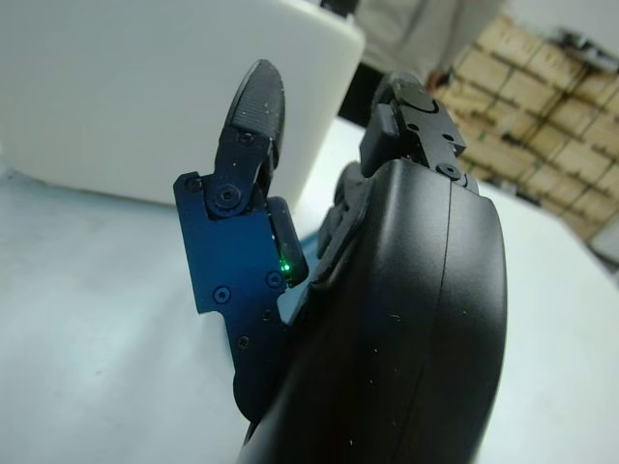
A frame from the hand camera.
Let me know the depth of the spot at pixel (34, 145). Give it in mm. 191 millimetres
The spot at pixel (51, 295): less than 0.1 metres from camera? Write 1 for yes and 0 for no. 0
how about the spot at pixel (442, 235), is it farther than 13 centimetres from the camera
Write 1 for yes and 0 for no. 0
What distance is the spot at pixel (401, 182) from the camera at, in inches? 2.8 inches
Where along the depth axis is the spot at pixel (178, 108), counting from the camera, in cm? 18.7 centimetres
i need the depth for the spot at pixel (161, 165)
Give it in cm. 21.3 centimetres
